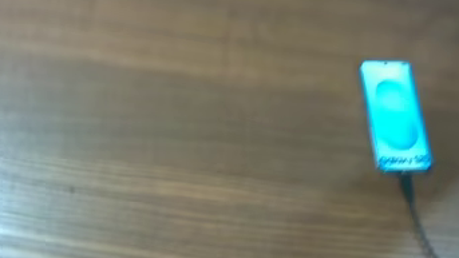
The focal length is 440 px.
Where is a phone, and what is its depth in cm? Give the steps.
Position in the image: (396, 123)
Edges: (380, 60), (407, 172)
Span in pixels = sqrt((407 - 380)^2 + (172 - 60)^2) = 115 px
Actual span ≈ 14.8 cm
Distance from the camera = focal length * actual span / span in pixels = 440 * 14.8 / 115 = 56.6 cm
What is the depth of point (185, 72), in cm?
50.6
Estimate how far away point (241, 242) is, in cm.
46.1
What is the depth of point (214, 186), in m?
0.47
